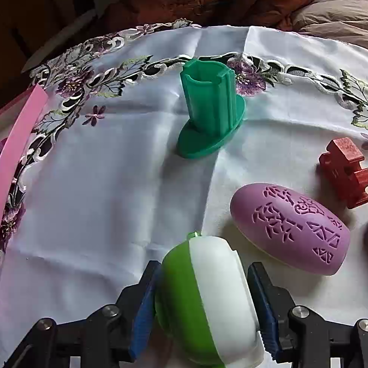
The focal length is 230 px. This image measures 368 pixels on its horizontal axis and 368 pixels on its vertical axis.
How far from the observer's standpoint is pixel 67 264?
14.7cm

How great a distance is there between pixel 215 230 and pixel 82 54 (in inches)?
14.62

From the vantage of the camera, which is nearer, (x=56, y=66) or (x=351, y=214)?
(x=351, y=214)

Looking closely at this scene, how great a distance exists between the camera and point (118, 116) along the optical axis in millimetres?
214

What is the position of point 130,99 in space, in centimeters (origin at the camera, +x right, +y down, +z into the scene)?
(-5.6, -8.7, 22.2)

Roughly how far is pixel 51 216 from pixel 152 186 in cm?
9.4

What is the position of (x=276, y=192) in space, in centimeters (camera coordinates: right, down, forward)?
(5.1, 0.4, 12.1)

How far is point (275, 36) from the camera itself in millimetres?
251

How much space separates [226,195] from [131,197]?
0.222 ft

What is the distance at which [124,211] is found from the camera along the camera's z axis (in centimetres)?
16.0

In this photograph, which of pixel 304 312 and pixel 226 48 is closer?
pixel 304 312

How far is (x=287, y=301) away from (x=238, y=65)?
0.746 feet

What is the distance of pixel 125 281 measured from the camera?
0.134 m

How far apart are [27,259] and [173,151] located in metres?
0.155

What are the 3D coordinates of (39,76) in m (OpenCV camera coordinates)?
(-0.277, -0.209, 0.339)

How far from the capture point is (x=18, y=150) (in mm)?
224

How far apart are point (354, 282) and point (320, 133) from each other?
11.9cm

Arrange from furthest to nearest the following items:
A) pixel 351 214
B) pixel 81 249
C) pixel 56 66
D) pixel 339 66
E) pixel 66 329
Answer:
pixel 56 66 > pixel 339 66 > pixel 81 249 > pixel 351 214 > pixel 66 329

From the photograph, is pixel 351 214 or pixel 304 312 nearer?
pixel 304 312

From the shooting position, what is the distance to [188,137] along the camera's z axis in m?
0.178

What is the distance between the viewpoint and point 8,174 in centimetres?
20.2

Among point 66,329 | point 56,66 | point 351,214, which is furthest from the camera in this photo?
point 56,66

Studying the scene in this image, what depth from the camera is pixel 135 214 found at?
0.157m
